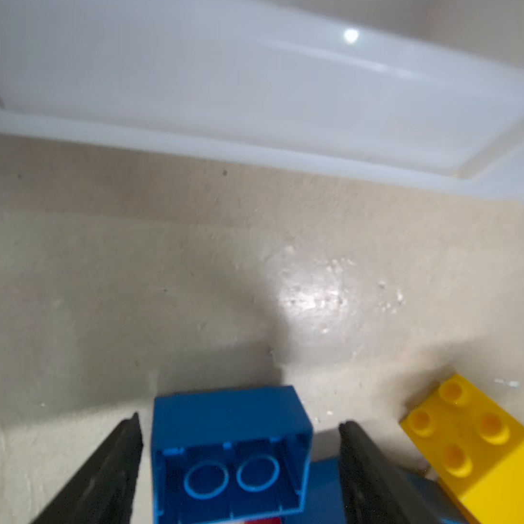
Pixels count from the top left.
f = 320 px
Q: Would pushing the yellow brick @ (479, 453) toward the gripper mean moving it leftward in the camera's view?
A. no B. yes
A: B.
Q: Looking from the camera, where would a wedge on the blue brick @ (229, 457) stop it from drifting sideways into the yellow brick @ (479, 453), right or left?
A. left B. right
A: B.
